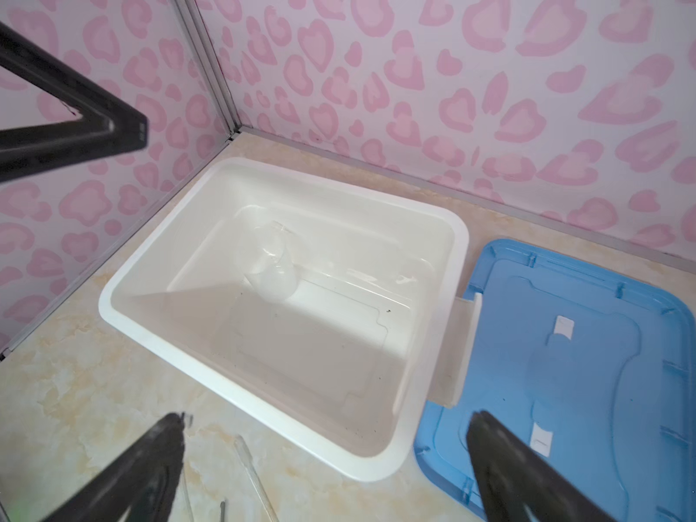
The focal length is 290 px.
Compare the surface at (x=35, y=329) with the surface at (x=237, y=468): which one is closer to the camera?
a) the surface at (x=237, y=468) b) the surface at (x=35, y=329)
a
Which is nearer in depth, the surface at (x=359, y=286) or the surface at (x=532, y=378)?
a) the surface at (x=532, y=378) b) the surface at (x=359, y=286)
a
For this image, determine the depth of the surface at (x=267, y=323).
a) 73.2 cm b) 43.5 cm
b
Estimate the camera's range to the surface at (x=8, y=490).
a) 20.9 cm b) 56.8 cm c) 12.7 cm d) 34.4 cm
d
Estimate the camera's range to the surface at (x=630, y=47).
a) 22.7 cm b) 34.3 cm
b
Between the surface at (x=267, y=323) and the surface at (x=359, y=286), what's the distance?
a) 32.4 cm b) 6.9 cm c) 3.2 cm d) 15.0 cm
d
